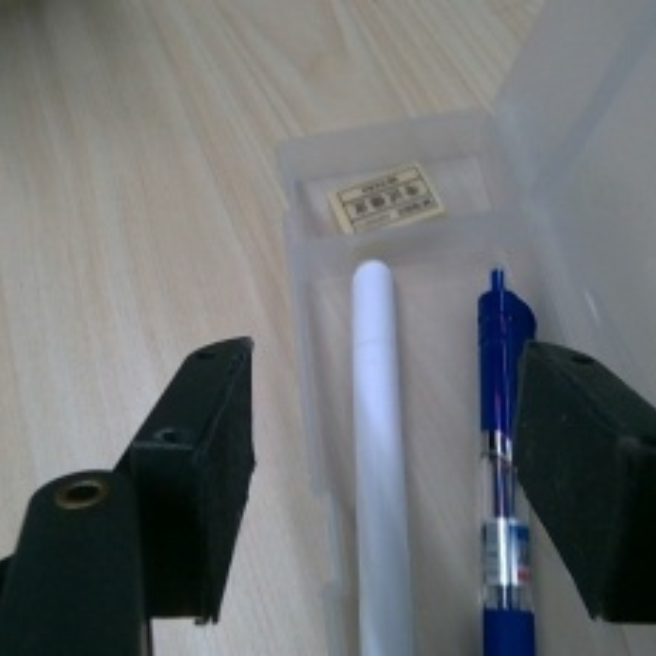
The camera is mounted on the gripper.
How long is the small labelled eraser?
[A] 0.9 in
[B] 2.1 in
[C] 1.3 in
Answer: C
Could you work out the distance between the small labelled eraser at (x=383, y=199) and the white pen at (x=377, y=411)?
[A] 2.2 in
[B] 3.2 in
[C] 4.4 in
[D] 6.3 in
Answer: B
